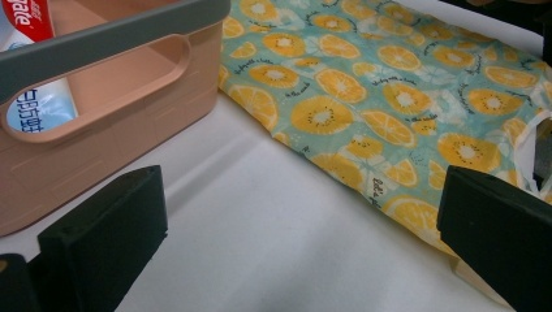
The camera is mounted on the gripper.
Is the basket located at (x=98, y=98) nearer the camera than point (x=162, y=103), or is it the reverse? Point (x=162, y=103)
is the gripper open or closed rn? The gripper is open, with its two dark jaws apart.
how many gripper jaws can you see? two
Is point (x=81, y=147) farther from the camera than the spot located at (x=365, y=98)? True or false? False
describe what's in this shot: A dark gripper is over a white surface, with a pinkish-brown plastic basket holding some packaged items on the left and a teal fabric-like item with a yellow citrus and kiwi print on the right.
